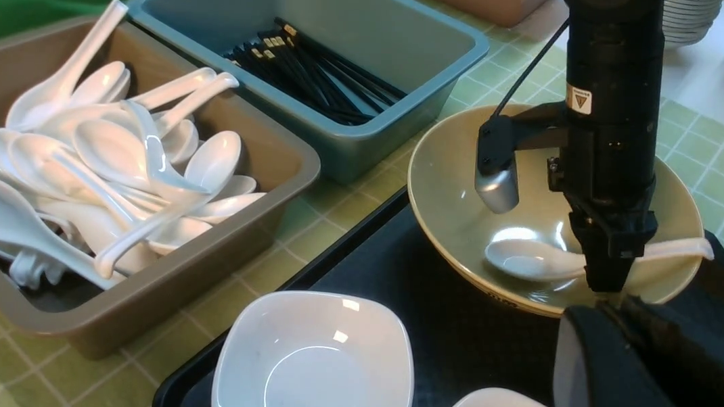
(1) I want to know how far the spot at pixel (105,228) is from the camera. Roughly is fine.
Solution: Approximately 457 mm
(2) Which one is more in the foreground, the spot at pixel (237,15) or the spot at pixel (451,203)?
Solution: The spot at pixel (451,203)
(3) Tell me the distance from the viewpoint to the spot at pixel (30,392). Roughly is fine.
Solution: Approximately 412 mm
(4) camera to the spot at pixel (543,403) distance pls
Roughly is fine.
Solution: Approximately 421 mm
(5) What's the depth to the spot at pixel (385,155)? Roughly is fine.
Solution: Approximately 594 mm
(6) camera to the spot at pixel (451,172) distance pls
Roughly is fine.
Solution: Approximately 518 mm
